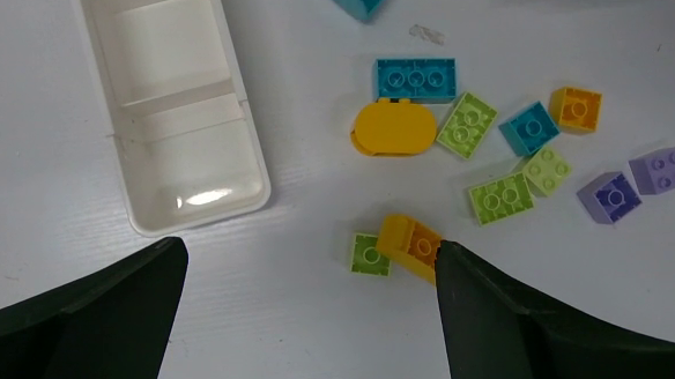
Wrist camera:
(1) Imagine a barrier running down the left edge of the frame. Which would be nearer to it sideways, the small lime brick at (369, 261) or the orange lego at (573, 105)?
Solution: the small lime brick
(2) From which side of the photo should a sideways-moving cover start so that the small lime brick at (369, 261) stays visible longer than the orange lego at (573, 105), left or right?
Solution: right
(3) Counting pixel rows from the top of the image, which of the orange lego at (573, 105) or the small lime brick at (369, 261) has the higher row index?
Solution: the small lime brick
